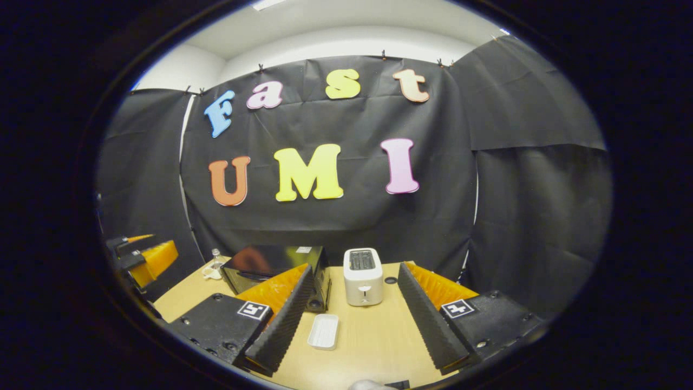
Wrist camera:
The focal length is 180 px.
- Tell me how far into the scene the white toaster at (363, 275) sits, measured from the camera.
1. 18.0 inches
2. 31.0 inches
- 1.
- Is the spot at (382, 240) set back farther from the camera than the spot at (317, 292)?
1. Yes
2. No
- 1.
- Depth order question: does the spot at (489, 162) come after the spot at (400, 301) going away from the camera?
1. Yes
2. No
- 1.
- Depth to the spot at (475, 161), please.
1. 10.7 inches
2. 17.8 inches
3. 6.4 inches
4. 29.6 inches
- 4.
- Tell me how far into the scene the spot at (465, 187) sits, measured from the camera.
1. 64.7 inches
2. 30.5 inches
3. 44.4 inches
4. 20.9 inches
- 2.
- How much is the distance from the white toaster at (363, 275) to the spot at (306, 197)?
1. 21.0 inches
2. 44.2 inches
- 1.
